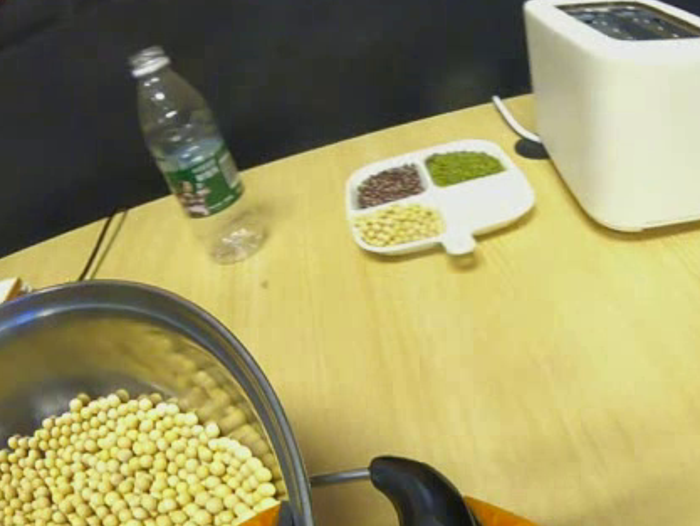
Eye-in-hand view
the wooden table seen at (668, 378) observed depth ... 26cm
the point at (623, 420)-to-point at (491, 281) depth gap ... 12cm
the point at (568, 9) distance to camera ... 38cm
d_depth(the point at (2, 140), the point at (690, 494)) ... 41cm
